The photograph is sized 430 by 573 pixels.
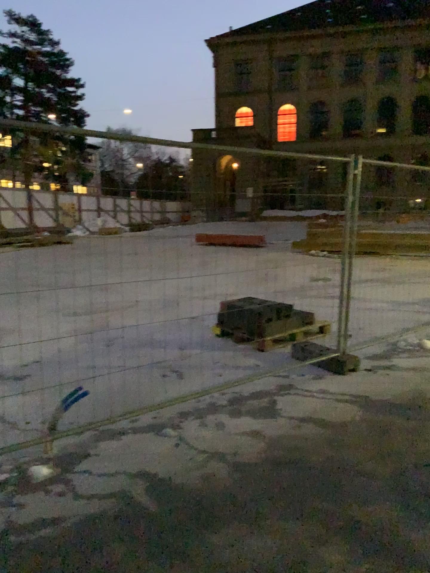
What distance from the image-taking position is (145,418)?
341cm

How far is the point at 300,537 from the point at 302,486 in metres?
0.42

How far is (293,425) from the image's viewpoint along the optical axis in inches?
133

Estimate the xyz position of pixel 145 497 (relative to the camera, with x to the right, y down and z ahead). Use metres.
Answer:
(-0.36, 1.15, 2.51)

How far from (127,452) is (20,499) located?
68cm

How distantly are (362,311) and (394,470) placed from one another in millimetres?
2308

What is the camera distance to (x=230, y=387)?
13.2 feet

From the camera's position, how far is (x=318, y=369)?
4.48 meters

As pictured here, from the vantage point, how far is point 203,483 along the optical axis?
2643mm

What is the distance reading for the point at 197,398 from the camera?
12.4ft

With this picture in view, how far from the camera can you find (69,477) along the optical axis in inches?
105

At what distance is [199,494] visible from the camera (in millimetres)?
2541

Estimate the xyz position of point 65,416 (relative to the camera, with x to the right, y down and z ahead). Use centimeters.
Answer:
(-107, 98, 341)

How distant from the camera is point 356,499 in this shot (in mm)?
2531

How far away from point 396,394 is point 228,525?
7.22 feet

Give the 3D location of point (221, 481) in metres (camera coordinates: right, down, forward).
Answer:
(0.04, 1.13, 2.67)
